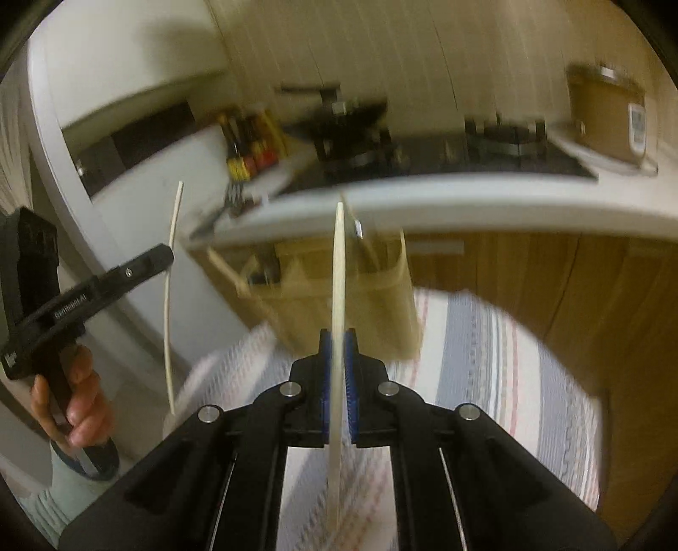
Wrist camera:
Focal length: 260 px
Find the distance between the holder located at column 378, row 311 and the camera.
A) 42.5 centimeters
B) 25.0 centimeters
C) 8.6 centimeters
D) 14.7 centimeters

B)

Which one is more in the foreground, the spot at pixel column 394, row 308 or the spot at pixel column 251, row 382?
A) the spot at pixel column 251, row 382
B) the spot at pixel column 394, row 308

B)

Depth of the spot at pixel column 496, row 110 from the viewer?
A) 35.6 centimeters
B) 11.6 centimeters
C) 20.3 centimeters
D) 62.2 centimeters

D)

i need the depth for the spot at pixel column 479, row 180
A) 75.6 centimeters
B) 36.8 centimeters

B)

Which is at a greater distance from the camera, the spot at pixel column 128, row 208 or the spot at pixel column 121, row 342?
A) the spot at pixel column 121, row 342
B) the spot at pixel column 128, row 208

A)

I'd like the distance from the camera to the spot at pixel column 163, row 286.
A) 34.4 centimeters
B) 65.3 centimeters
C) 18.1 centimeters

B)

